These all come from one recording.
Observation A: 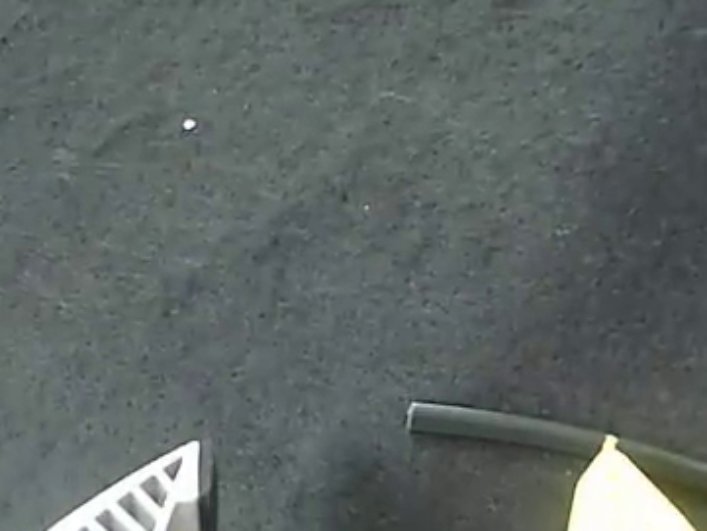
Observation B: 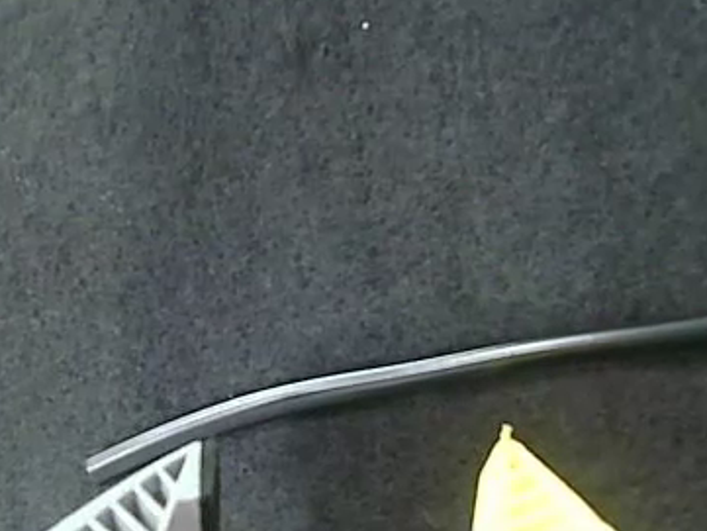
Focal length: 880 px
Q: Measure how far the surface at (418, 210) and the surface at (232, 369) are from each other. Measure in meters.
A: 0.049 m
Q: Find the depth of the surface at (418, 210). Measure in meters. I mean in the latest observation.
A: 0.172 m
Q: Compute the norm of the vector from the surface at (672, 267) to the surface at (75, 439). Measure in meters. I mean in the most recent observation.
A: 0.125 m
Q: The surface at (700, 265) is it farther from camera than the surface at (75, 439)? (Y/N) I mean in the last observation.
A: N
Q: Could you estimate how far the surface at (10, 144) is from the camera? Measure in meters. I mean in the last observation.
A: 0.206 m
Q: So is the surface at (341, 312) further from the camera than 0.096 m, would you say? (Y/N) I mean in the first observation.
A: Y
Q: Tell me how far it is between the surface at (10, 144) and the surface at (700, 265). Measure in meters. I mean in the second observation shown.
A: 0.150 m
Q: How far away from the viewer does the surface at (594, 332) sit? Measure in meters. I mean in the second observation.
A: 0.159 m
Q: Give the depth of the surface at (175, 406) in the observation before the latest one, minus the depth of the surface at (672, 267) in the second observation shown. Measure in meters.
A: 0.029 m
